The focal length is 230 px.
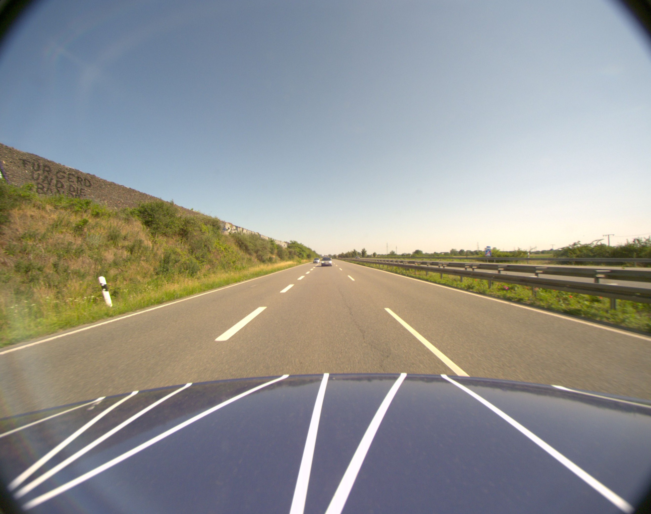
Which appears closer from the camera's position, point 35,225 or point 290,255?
point 35,225

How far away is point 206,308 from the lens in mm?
8230

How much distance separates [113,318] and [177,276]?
8.94 metres

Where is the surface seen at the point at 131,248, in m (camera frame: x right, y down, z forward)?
(-11.30, -0.66, 13.23)

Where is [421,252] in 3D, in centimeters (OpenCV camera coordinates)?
(2596, -183, 6296)

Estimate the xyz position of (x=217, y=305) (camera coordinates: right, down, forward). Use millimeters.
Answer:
(-4116, 1737, 8603)

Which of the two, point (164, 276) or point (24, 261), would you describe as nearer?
point (24, 261)

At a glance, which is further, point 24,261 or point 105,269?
point 105,269

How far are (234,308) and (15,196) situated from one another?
11.3 meters

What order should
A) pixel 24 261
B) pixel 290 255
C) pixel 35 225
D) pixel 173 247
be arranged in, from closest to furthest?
pixel 24 261 < pixel 35 225 < pixel 173 247 < pixel 290 255

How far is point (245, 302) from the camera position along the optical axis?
906 cm

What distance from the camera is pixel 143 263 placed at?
13.5 m

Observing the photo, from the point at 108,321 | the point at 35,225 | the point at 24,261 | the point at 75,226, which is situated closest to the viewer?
the point at 108,321

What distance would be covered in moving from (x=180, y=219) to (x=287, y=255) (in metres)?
45.6

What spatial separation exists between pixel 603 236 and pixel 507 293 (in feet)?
96.0

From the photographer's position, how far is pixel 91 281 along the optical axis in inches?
393

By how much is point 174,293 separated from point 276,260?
36.4 metres

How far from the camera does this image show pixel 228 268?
2335 cm

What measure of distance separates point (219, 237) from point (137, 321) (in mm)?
21835

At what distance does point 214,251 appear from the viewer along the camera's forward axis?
22870 millimetres

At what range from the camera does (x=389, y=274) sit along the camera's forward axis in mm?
17274

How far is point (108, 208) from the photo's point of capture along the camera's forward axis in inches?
620

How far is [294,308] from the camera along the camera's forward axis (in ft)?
25.0
